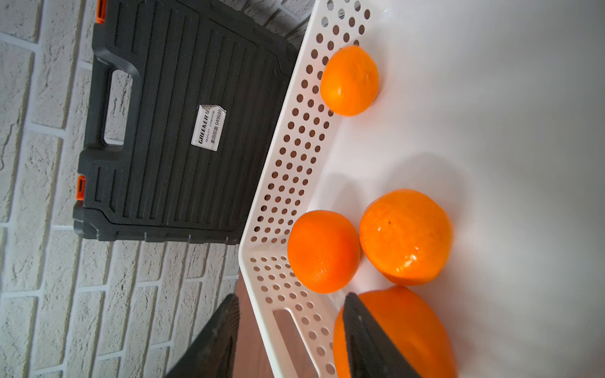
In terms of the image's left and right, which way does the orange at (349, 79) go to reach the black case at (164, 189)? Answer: left
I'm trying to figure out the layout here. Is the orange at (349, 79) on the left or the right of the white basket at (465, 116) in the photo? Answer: left
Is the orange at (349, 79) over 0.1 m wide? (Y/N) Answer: N
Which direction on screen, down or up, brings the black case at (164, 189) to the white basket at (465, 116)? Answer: up
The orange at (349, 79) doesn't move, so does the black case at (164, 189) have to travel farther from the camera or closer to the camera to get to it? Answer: closer
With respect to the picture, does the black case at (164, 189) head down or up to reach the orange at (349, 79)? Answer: up
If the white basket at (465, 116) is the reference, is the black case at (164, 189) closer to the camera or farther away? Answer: farther
